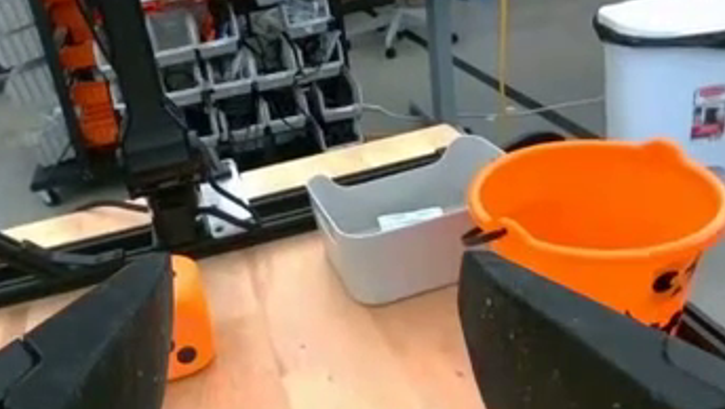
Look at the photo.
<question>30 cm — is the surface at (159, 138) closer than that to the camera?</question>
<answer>no</answer>
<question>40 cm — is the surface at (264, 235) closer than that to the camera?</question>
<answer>no</answer>
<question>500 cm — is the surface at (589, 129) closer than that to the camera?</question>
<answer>yes</answer>
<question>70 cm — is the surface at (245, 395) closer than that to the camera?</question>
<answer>yes</answer>
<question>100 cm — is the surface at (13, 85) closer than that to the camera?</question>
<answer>no</answer>
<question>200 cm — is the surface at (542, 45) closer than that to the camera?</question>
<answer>no</answer>
